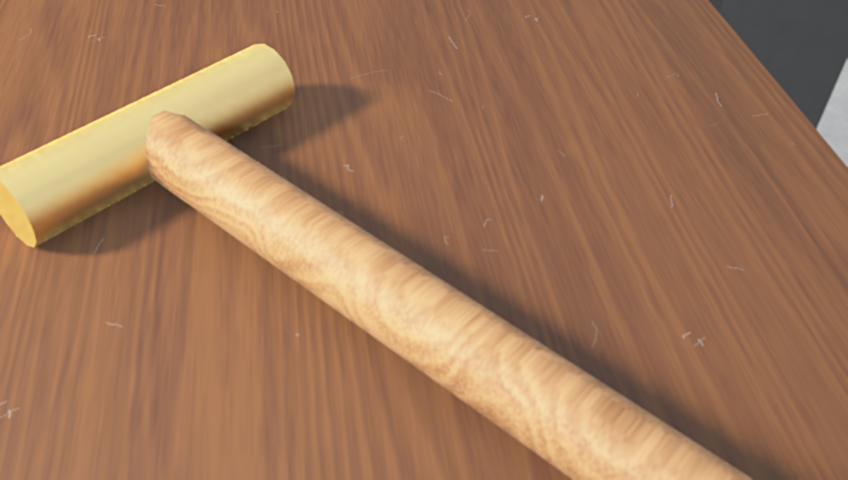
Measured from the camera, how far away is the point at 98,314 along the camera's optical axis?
0.835 ft

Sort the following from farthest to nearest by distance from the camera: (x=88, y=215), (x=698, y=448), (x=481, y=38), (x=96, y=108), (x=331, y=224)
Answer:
(x=481, y=38)
(x=96, y=108)
(x=88, y=215)
(x=331, y=224)
(x=698, y=448)

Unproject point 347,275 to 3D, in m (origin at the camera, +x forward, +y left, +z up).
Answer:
(0.239, 0.022, -0.010)

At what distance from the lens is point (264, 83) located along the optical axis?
31.2cm

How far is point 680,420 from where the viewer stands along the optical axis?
0.768ft

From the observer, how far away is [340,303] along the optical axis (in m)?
0.24

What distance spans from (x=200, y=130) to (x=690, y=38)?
233 millimetres

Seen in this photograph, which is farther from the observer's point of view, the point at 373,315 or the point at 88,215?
the point at 88,215

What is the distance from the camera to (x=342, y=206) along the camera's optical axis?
0.967ft

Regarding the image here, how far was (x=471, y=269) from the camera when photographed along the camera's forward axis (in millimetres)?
274

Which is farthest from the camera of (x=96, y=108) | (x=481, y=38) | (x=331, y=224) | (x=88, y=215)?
(x=481, y=38)

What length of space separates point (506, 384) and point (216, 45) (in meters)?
0.23

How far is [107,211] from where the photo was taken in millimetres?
288

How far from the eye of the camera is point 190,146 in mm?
276

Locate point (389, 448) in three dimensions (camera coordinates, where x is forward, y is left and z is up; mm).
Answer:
(224, 9, -56)

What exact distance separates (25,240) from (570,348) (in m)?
0.18

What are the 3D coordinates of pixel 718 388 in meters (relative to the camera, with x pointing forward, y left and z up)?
(0.243, -0.085, -0.043)

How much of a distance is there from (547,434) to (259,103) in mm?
171

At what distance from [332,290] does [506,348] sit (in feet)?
0.18

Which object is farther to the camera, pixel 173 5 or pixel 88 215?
pixel 173 5

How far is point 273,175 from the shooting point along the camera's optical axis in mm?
268

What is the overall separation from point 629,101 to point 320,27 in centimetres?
14.3

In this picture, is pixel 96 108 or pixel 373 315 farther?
pixel 96 108
